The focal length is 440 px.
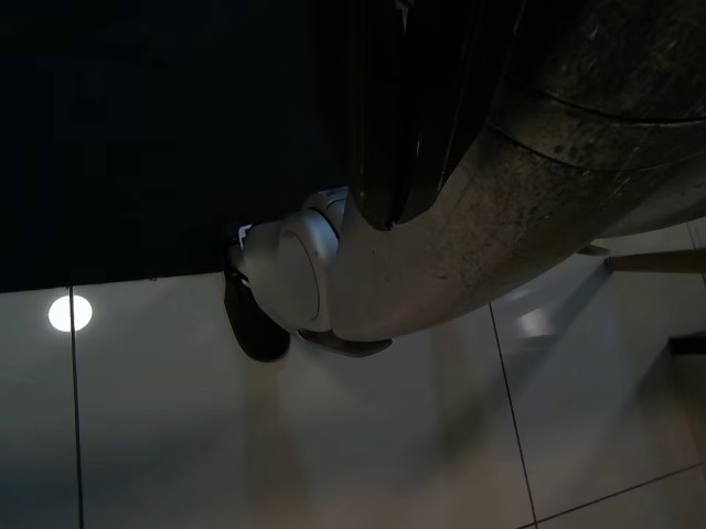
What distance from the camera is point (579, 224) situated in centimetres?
12.1

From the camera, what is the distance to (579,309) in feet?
2.481

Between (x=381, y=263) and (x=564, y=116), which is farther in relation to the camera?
(x=381, y=263)

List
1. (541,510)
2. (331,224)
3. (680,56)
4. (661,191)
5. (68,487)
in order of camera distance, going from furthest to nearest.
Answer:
(541,510) → (68,487) → (331,224) → (661,191) → (680,56)

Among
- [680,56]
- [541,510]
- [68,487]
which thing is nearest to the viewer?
[680,56]

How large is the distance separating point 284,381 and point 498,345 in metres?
0.339

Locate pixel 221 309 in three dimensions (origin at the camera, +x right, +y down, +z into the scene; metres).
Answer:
(-0.161, 0.046, 0.541)

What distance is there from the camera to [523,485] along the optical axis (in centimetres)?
65.3

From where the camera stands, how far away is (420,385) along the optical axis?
2.026 ft

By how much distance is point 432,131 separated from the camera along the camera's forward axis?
7.1 centimetres

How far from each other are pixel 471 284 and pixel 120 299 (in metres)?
0.474

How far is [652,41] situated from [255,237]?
32.1 cm

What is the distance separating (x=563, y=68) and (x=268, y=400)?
0.513 metres

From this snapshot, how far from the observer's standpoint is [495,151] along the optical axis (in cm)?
10.5

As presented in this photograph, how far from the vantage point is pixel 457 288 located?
15.6 cm

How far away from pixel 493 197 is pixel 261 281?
0.877ft

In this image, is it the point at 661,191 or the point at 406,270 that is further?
the point at 406,270

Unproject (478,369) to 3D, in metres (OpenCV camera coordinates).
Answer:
(0.190, 0.147, 0.658)

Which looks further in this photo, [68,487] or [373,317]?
[68,487]

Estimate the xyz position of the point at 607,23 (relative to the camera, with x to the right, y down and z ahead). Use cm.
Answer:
(5.0, -4.9, 8.6)

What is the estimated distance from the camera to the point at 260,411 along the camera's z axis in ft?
1.752

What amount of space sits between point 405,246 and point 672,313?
0.904 metres

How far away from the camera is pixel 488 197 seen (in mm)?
117
